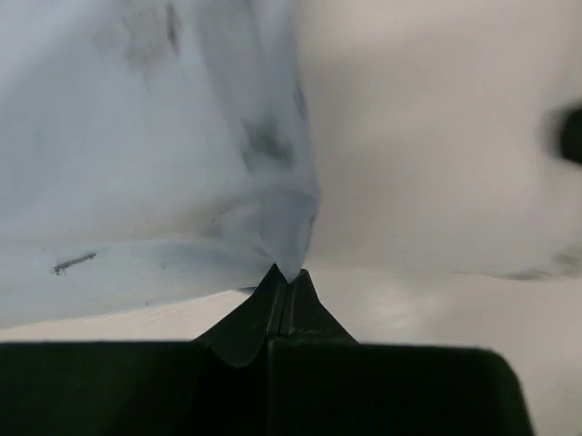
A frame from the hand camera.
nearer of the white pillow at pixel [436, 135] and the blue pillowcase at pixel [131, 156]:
the blue pillowcase
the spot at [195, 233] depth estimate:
0.296 meters
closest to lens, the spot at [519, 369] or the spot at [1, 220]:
the spot at [1, 220]
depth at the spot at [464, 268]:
0.375 meters
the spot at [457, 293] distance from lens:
0.377 meters
